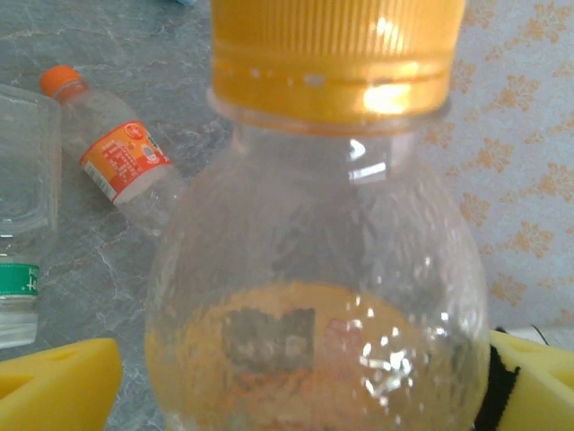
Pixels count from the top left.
By how much, and which way, is the green label near [18, 279] off to the side of the gripper? A rough figure will do.
=> Left: 16 cm
How much more must the gripper move forward for its fingers to be level with the green label near [18, 279]? A rough figure will do.
=> Roughly 10 cm
